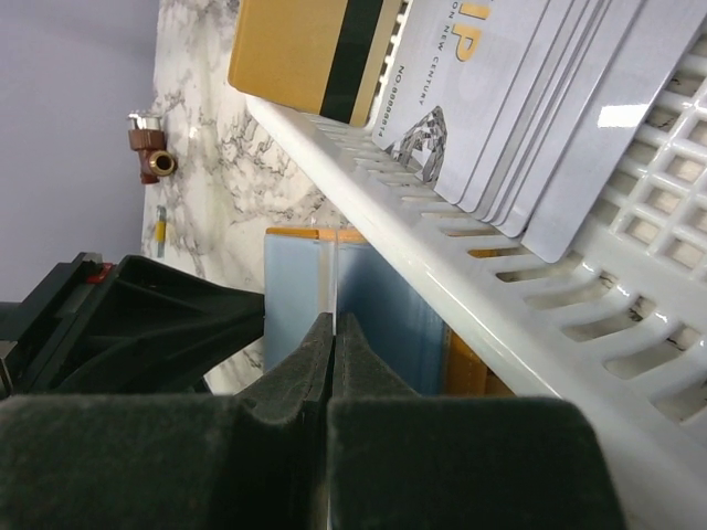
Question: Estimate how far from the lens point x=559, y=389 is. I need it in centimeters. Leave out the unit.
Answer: 7.3

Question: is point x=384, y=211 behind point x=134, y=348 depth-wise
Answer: No.

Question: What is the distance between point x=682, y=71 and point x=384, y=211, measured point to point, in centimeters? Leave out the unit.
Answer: 7.0

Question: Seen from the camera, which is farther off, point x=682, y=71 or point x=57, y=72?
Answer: point x=57, y=72

